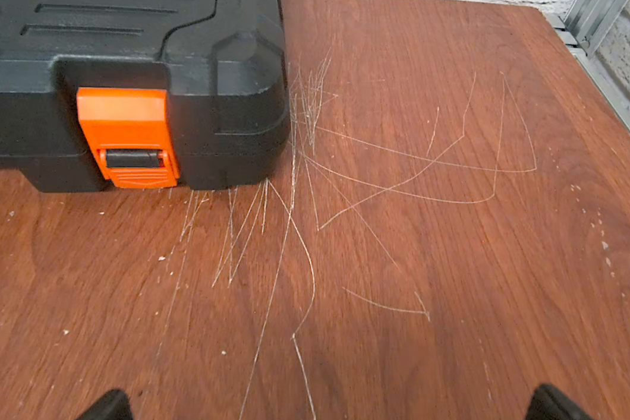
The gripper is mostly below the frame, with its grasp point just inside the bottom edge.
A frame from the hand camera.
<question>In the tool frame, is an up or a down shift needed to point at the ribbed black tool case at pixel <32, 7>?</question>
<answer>Up.</answer>
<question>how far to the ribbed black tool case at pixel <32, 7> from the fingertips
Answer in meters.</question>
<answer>0.188 meters.</answer>
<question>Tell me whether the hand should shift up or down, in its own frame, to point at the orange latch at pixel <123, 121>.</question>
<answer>Up.</answer>
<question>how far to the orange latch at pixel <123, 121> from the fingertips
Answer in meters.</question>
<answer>0.135 meters.</answer>
